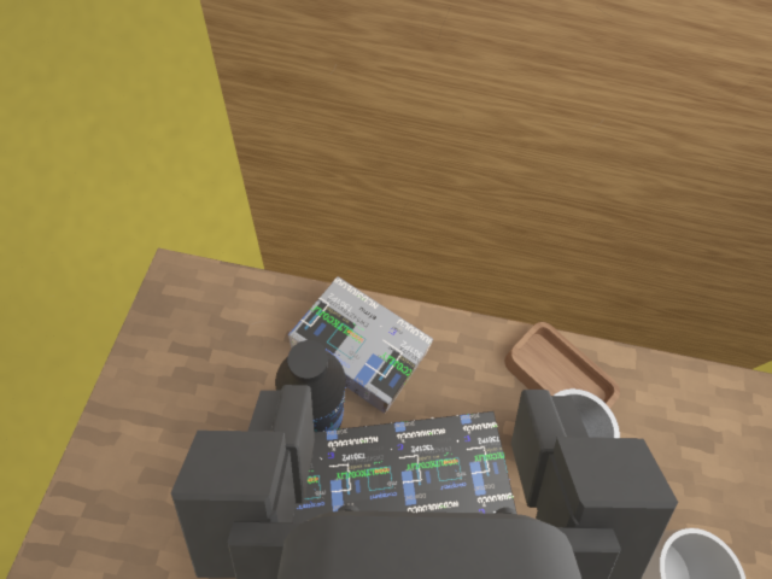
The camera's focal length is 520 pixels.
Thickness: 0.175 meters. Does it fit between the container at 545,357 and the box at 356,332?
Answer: no
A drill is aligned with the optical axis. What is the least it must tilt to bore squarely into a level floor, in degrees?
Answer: roughly 27°
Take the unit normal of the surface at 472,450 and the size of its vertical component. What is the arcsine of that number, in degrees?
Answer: roughly 90°
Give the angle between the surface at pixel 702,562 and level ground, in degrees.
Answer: roughly 89°
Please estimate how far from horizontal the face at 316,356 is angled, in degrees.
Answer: roughly 0°
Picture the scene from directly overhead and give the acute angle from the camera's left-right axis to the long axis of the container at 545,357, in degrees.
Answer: roughly 45°
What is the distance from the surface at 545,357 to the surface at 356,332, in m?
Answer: roughly 0.223 meters
